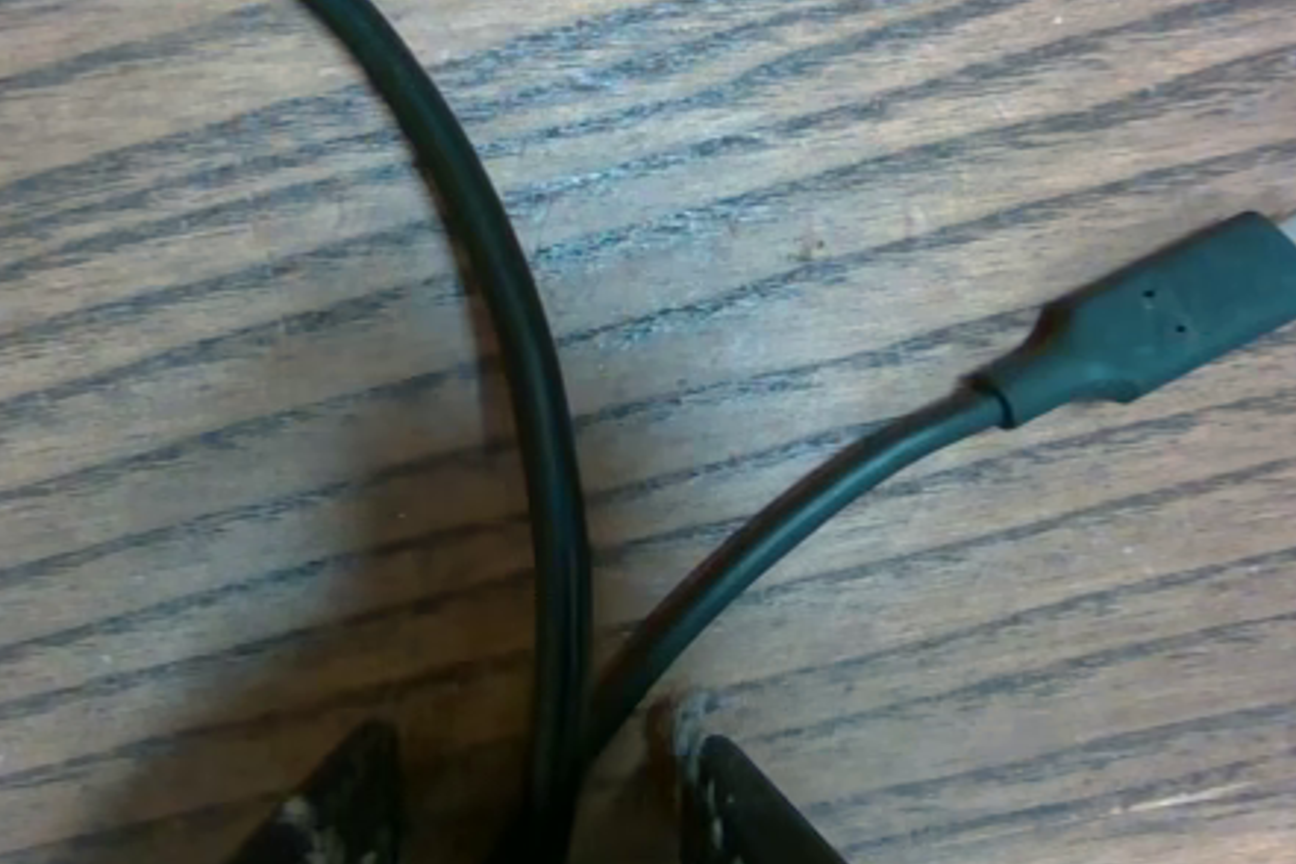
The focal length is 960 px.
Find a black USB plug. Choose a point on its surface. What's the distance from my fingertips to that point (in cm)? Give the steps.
Where the fingertips would meet: pixel (546, 778), depth ≈ 9.5 cm
Black USB plug: pixel (1241, 277), depth ≈ 10.0 cm
Ahead = object depth − fingertip depth = 10.0 − 9.5 = 0.5 cm
Right of the fingertips ≈ 7.3 cm
Down from the fingertips ≈ -5.1 cm
Distance = √(ahead² + right² + down²) = √(0.5² + 7.3² + (-5.1)²) = 8.9 cm
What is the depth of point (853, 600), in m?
0.101
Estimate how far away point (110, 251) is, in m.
0.097
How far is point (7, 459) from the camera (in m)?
0.096
